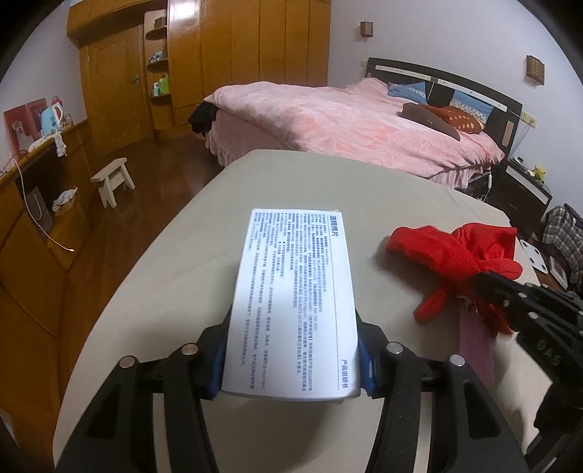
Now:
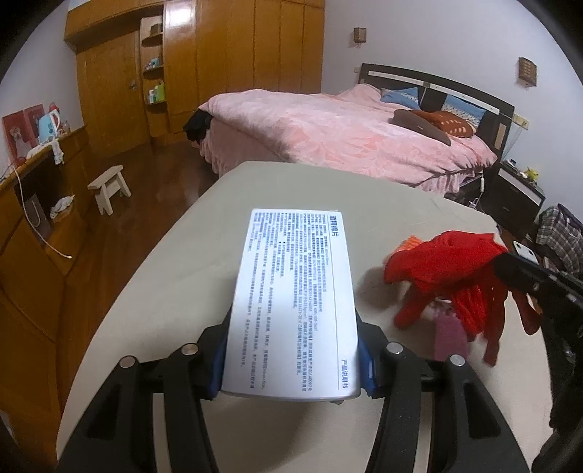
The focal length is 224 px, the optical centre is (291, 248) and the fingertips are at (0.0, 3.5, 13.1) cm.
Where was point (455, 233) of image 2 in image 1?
[476, 225]
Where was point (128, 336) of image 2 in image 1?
[126, 333]
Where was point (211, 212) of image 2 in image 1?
[213, 206]
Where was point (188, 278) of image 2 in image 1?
[189, 273]
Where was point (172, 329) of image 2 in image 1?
[172, 327]
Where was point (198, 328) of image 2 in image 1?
[198, 327]
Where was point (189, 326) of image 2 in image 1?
[189, 324]
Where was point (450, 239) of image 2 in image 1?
[472, 231]
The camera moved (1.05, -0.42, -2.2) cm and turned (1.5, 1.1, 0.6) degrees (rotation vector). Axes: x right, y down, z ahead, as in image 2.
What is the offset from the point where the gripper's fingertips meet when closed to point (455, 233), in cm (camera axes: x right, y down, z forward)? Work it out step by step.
Match in image 1: (476, 225)
Lens distortion: too large to triangulate
Estimated depth ~ 20.6 cm
Right of the camera ~ 18.8 cm
Down from the camera ~ -1.7 cm
Offset = (right, down, depth) - fingertips = (18.8, -1.7, 20.6) - (0.0, 3.5, 13.1) = (18.8, -5.2, 7.5) cm
Between the fingers? no
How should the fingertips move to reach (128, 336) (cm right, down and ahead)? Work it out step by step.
Match in image 1: (126, 333)
Lens distortion: too large to triangulate
Estimated depth ~ 16.4 cm
Right of the camera ~ -16.2 cm
Down from the camera ~ 8.7 cm
Offset = (right, down, depth) - fingertips = (-16.2, 8.7, 16.4) - (0.0, 3.5, 13.1) = (-16.2, 5.2, 3.3) cm
Between the fingers? no
